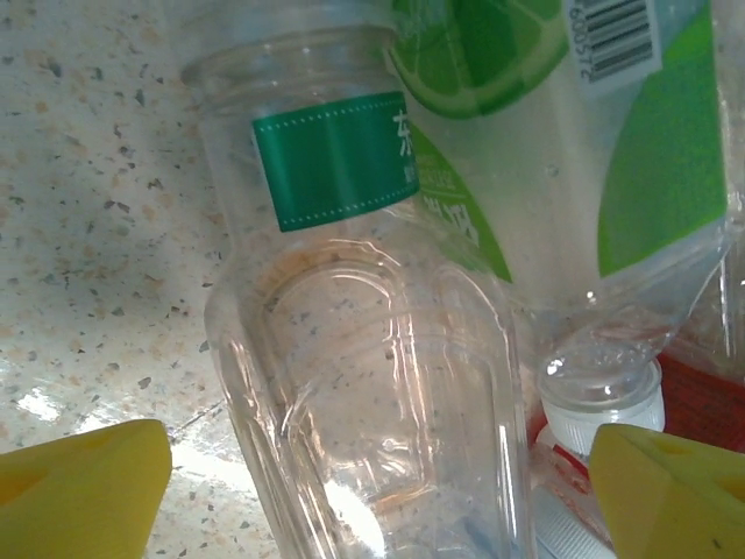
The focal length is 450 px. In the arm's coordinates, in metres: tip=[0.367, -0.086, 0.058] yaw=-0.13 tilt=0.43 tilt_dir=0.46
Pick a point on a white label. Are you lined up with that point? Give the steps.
White label: at (614, 34)
Spot straight below the gripper: (325, 360)
Error right in the image ≈ 0.035 m
Error up in the image ≈ 0.076 m
Image right, in the arm's axes = (cos(yaw), sin(yaw)) = (cos(-0.13), sin(-0.13)) = (0.992, -0.130)
Image up, in the arm's axes = (-sin(yaw), cos(yaw)) = (0.130, 0.992)
Move = error right × image right + error up × image up = 0.035 × (0.992, -0.130) + 0.076 × (0.130, 0.992) = (0.045, 0.071) m
Goal = tip + move = (0.367, -0.086) + (0.045, 0.071) = (0.412, -0.015) m
Distance to move = √(0.045² + 0.071²) = 0.084 m
Lined up (within 0.02 m)? 0.084 ≥ 0.02, so no
